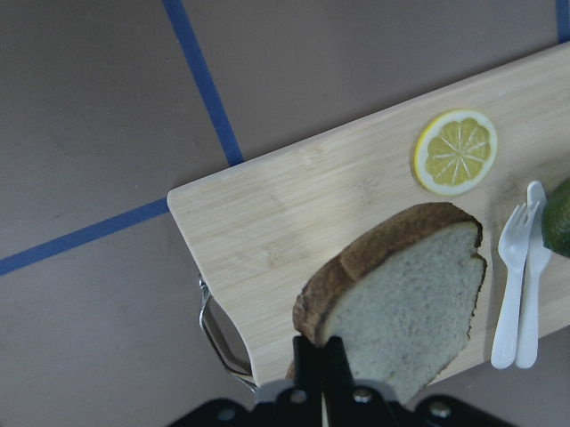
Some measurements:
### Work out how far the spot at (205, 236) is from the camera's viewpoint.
Approx. 10.4 inches

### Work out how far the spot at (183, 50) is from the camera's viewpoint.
Approx. 9.3 inches

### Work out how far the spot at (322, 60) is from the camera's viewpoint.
Approx. 9.9 inches

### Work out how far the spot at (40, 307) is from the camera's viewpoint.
Approx. 10.9 inches

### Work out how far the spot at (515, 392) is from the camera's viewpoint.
Approx. 15.8 inches

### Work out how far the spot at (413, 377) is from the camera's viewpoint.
Approx. 7.1 inches

